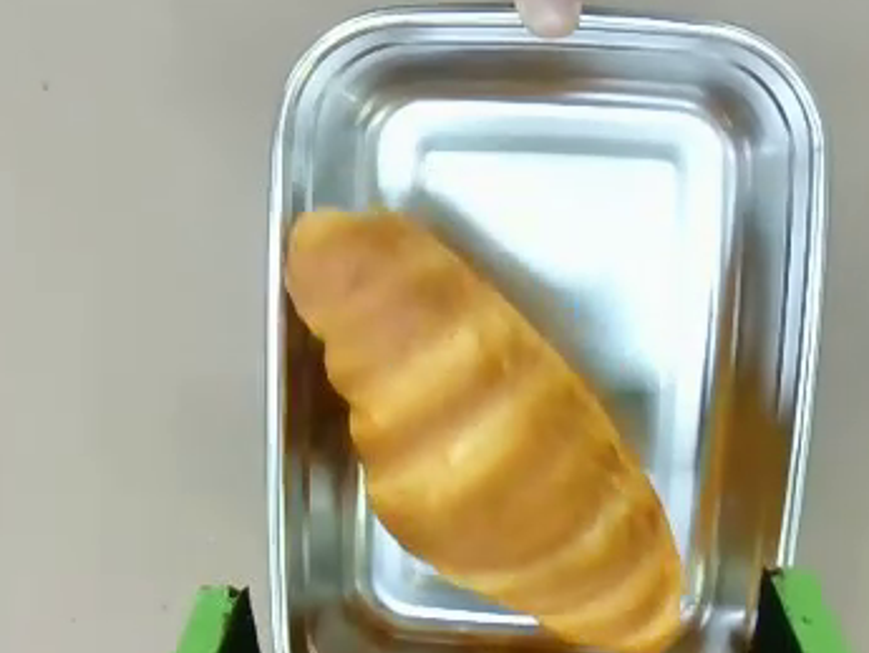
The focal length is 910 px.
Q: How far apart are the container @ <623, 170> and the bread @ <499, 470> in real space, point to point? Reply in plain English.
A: Looks like 0.095 m.
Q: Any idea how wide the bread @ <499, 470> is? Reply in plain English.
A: Around 0.056 m across.
